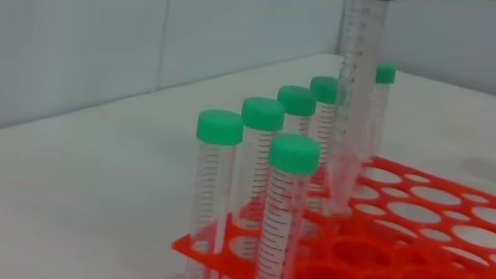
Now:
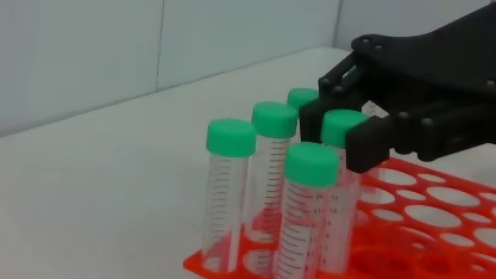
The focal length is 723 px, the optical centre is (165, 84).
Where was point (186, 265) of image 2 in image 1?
[174, 246]
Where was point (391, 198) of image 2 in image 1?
[376, 194]
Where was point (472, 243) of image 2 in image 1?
[450, 239]
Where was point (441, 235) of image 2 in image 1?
[421, 230]
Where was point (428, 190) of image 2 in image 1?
[412, 189]
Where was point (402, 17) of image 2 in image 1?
[402, 26]
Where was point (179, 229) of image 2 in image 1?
[172, 219]
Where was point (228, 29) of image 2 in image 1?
[230, 32]
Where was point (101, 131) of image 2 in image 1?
[102, 125]
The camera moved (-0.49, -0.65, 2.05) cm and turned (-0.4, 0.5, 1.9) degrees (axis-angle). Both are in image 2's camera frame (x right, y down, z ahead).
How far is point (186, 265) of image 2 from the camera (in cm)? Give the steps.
Same point in image 1: (174, 246)
Lens distortion: small
With the camera's turn undone = (174, 246) rotated by (0.4, -0.5, -1.9) degrees = (173, 240)
Disparity in y = 240 - 265 = -25 px
Pixels from centre = 240 - 84 = 156 px
Depth = (focal length * move down - pixels from centre * move ahead) / disparity = (723 * (-0.65) - 156 * 2.05) / (-25) = (-469.95 - 319.8) / (-25) = -789.75 / (-25) = 31.6 cm
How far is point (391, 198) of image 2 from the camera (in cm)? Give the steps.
Same point in image 1: (376, 194)
Lens distortion: small
With the camera's turn undone = (376, 194) rotated by (0.4, -0.5, -1.9) degrees = (372, 182)
Disparity in x = 372 - 391 = -19 px
Pixels from centre = 372 - 165 = 207 px
Depth = (focal length * move right - pixels from centre * move ahead) / disparity = (723 * (-0.49) - 207 * 2.05) / (-19) = (-354.27 - 424.35) / (-19) = -778.62 / (-19) = 41.0 cm
